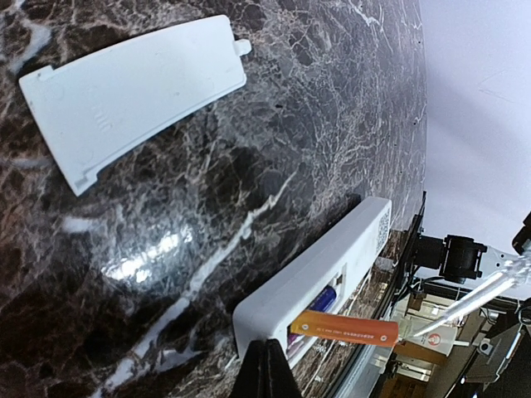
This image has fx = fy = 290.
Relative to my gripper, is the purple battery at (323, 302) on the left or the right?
Right.
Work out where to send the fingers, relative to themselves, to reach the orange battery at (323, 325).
Right 2.2 centimeters / up 0.4 centimeters / forward 0.8 centimeters.
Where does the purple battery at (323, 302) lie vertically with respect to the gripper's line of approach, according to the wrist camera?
Up 0.1 centimeters.
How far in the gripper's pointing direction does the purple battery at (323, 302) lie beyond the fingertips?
2.4 centimeters.
